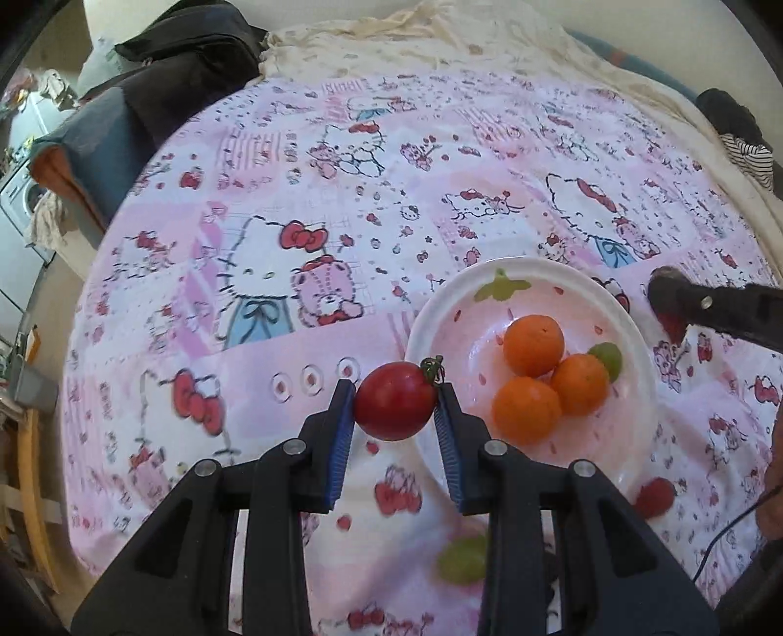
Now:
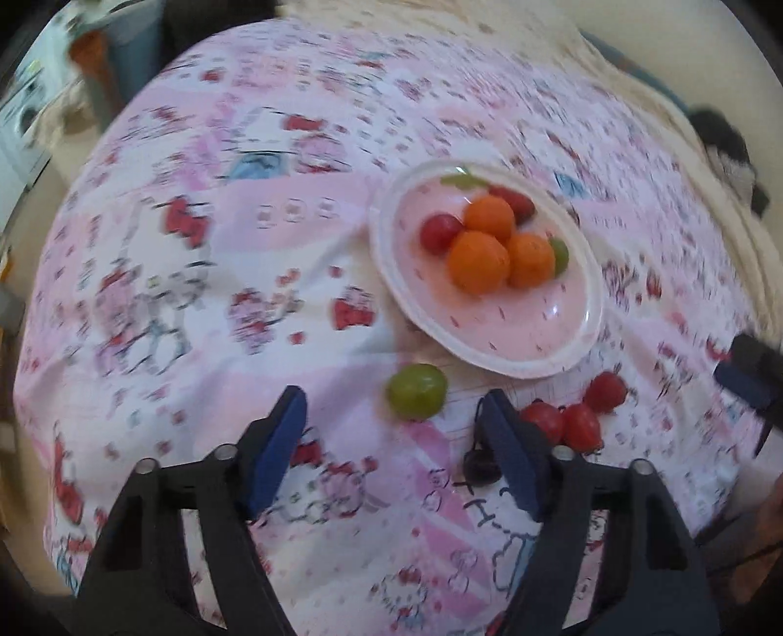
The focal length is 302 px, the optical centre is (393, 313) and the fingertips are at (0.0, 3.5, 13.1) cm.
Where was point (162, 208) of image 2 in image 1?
[167, 386]
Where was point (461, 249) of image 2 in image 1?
[506, 404]
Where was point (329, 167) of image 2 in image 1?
[339, 312]
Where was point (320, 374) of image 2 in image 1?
[374, 559]
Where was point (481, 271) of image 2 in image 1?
[530, 429]
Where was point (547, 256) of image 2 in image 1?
[601, 379]
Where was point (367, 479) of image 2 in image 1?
[426, 629]
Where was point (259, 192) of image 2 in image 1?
[266, 358]
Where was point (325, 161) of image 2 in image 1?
[333, 303]
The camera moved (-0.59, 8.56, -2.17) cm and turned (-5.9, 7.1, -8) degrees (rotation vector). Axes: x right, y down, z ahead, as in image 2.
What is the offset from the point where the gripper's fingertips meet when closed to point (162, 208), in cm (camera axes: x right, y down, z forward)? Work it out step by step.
Match in image 1: (167, 386)
Lens distortion: too large to triangulate
Depth ≈ 16.1 cm
Right of the camera ≈ -16.7 cm
Down from the camera ≈ -7.6 cm
From the fingertips = (right, down, depth) − fingertips = (-16.7, -7.6, 16.1) − (0.0, 3.5, 13.1) = (-16.7, -11.1, 3.0) cm
Would closing now pinch that exact spot? no
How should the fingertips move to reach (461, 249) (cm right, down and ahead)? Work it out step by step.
Match in image 1: (506, 404)
Lens distortion: too large to triangulate
Depth ≈ 18.6 cm
Right of the camera ≈ 4.4 cm
Down from the camera ≈ -4.1 cm
From the fingertips = (right, down, depth) − fingertips = (4.4, -4.1, 18.6) − (0.0, 3.5, 13.1) = (4.4, -7.6, 5.5) cm
Would closing now pinch that exact spot? no
